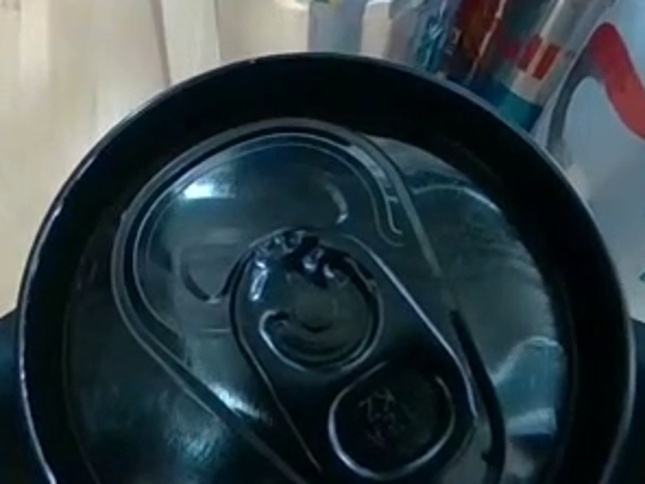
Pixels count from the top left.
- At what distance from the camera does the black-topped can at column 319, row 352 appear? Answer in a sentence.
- Measured from the camera, the black-topped can at column 319, row 352 is 7.7 cm away.
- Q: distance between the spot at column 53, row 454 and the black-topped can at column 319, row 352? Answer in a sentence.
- The segment joining the spot at column 53, row 454 and the black-topped can at column 319, row 352 has a length of 2.9 cm.
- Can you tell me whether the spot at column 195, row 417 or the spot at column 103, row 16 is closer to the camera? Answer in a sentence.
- Looking at the spot at column 195, row 417 and the spot at column 103, row 16, the camera sits closer to the spot at column 195, row 417.
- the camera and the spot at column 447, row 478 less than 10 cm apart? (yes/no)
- yes
